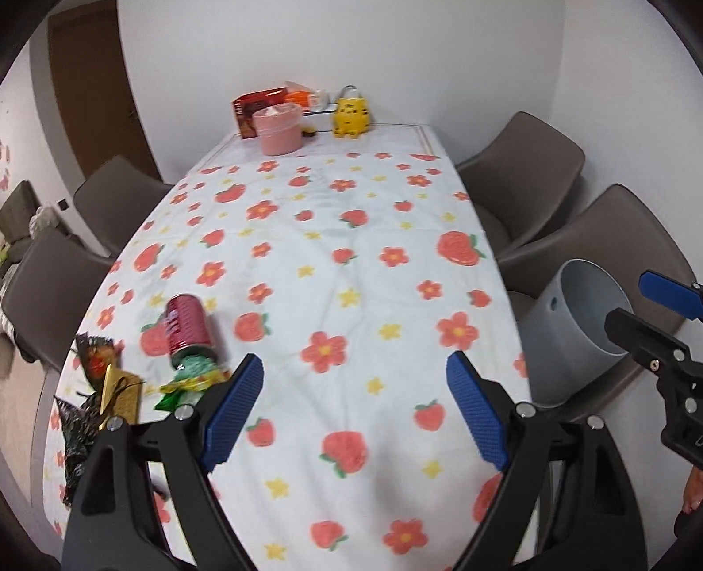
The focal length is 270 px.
Of the spot at 515,359 and the spot at 387,243, the one in front from the camera's view is the spot at 515,359.
The camera sees the spot at 478,354 at a depth of 0.305 m.
Relative to the camera, the spot at 256,352 sits at a depth of 0.321 m.
